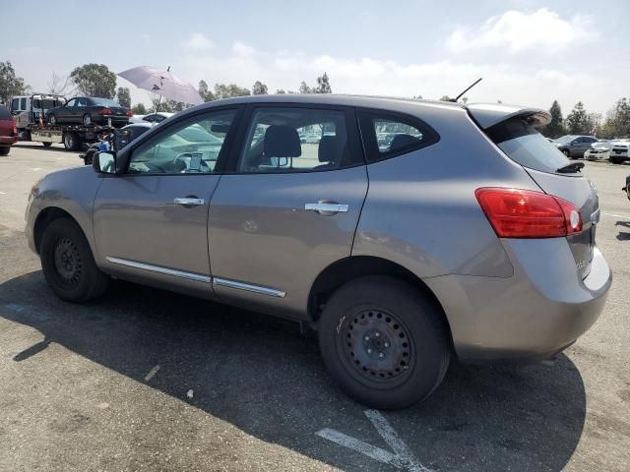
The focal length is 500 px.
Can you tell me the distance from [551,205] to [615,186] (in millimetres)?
16157

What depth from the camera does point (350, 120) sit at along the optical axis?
9.65 ft

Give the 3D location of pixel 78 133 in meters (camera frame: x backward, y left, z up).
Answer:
(-21.52, 10.21, 4.44)

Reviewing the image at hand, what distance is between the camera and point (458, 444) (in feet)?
8.43

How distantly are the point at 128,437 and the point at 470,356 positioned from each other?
5.89ft

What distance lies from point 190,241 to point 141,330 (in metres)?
0.94

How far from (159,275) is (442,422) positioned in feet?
7.08

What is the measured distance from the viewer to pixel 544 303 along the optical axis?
2.36 meters

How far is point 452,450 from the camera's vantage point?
99.2 inches

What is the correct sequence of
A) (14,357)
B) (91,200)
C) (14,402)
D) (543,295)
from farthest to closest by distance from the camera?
1. (91,200)
2. (14,357)
3. (14,402)
4. (543,295)

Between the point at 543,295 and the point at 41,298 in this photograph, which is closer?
the point at 543,295

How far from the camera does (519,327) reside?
2418 mm

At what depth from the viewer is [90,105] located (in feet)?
69.1

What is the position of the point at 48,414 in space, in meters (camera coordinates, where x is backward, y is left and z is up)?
(-2.71, 1.44, -0.97)

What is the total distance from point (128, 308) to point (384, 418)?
249cm

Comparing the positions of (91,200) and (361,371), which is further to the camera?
(91,200)

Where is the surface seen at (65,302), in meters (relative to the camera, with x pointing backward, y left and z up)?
(-4.29, 2.14, -0.57)

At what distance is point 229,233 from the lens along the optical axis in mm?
3176

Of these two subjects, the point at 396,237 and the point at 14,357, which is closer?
the point at 396,237

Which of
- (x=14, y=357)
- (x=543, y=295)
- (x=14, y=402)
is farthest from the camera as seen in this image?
(x=14, y=357)

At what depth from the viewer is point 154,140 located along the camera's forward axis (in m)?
3.70

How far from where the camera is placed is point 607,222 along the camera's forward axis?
8.92 metres

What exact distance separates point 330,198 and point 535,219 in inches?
41.9
